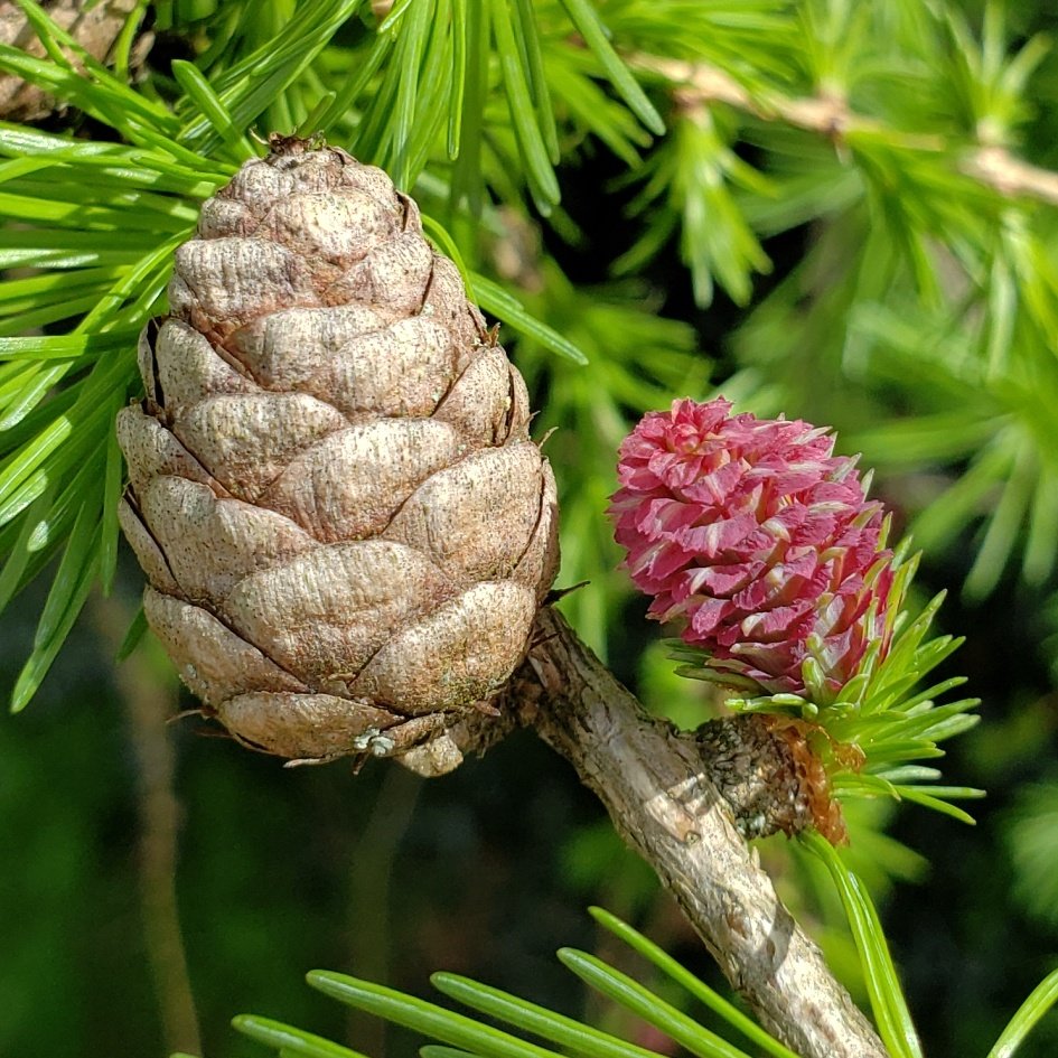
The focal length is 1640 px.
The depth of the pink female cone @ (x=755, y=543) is 8.2 centimetres.
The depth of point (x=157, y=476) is 7.8 centimetres.
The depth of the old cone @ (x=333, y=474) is 7.5 centimetres.
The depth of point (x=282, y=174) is 7.9 centimetres.
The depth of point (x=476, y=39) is 9.4 centimetres.
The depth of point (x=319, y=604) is 7.5 centimetres.
